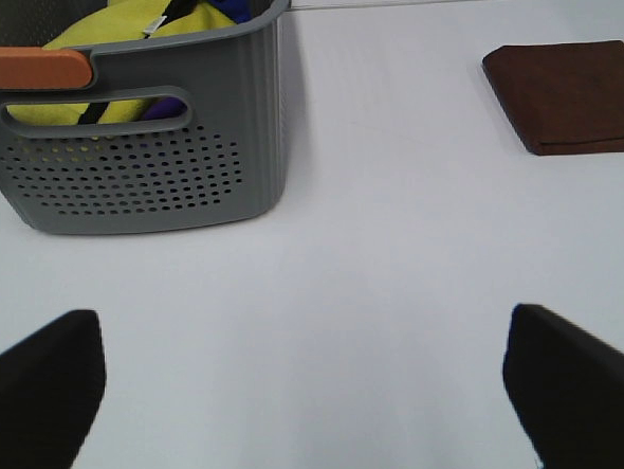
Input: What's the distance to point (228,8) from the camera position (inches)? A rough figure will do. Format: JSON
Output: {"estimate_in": 21}
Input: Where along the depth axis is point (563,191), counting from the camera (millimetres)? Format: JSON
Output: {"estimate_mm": 456}
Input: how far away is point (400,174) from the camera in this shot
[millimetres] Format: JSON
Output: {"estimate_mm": 470}
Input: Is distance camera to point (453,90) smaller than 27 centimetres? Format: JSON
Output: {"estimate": false}
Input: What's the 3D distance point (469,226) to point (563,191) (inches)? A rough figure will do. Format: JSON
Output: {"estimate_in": 4}
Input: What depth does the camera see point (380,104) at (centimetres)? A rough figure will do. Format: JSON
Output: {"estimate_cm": 53}
